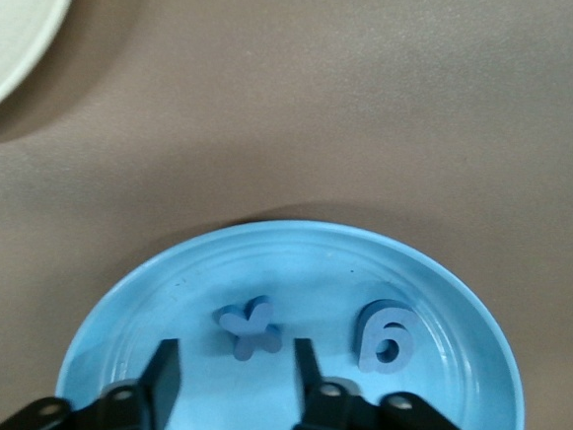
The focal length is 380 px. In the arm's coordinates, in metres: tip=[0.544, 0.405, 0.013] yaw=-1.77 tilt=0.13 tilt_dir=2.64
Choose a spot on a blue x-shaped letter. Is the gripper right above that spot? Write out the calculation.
Blue x-shaped letter: pixel (250, 327)
Spot straight below the gripper: (236, 350)
Gap right in the picture ≈ 0.007 m
Gap up in the picture ≈ 0.010 m
Picture right, in the arm's axes = (cos(yaw), sin(yaw)) = (cos(-1.77), sin(-1.77)) = (-0.198, -0.980)
Picture up, in the arm's axes = (-sin(yaw), cos(yaw)) = (0.980, -0.198)
Move = gap right × picture right + gap up × picture up = 0.007 × (-0.198, -0.980) + 0.010 × (0.980, -0.198) = (0.008, -0.009) m
New position = tip + move = (0.544, 0.405) + (0.008, -0.009) = (0.552, 0.396) m
Distance to move = √(0.008² + (-0.009)²) = 0.012 m
Lined up (within 0.02 m)? 0.012 < 0.02, so yes
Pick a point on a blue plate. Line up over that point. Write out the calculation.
Blue plate: pixel (456, 306)
Spot straight below the gripper: (236, 350)
Gap right in the picture ≈ 0.092 m
Gap up in the picture ≈ 0.024 m
Picture right, in the arm's axes = (cos(yaw), sin(yaw)) = (cos(-1.77), sin(-1.77)) = (-0.198, -0.980)
Picture up, in the arm's axes = (-sin(yaw), cos(yaw)) = (0.980, -0.198)
Move = gap right × picture right + gap up × picture up = 0.092 × (-0.198, -0.980) + 0.024 × (0.980, -0.198) = (0.005, -0.095) m
New position = tip + move = (0.544, 0.405) + (0.005, -0.095) = (0.549, 0.310) m
Distance to move = √(0.005² + (-0.095)²) = 0.095 m
Lined up before the move (within 0.02 m)? 0.095 ≥ 0.02, so no
